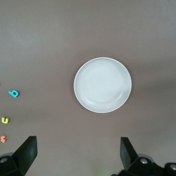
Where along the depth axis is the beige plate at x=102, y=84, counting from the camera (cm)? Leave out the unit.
50.6
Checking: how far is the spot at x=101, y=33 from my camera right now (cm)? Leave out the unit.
46.1
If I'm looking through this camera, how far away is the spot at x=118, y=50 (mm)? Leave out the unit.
475
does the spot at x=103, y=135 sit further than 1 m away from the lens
no
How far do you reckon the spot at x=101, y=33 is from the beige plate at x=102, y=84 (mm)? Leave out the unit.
172
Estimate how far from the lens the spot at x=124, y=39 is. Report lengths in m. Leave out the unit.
0.465
